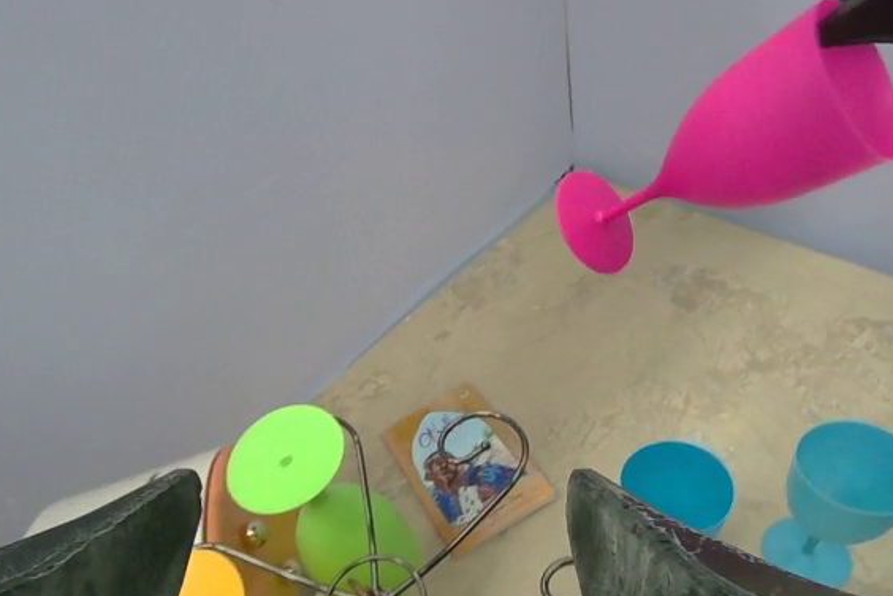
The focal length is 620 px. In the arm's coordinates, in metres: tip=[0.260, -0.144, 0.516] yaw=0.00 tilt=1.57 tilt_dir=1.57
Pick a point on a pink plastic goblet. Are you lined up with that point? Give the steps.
Pink plastic goblet: at (800, 114)
Going straight down, the gripper lands: below the image
Gap right in the image: about 0.180 m
Gap up in the image: about 0.195 m
Image right, in the arm's axes = (cos(yaw), sin(yaw)) = (cos(0.00), sin(0.00)) = (1.000, 0.000)
Image up, in the arm's axes = (-sin(yaw), cos(yaw)) = (0.000, 1.000)
Move = gap right * image right + gap up * image up = 0.180 * (1.000, 0.000) + 0.195 * (0.000, 1.000) = (0.180, 0.195) m
New position = tip + move = (0.260, -0.144) + (0.180, 0.195) = (0.440, 0.051) m
Length of the move = sqrt(0.180^2 + 0.195^2) = 0.265 m
Lined up (within 0.02 m)? 0.265 >= 0.02, so no
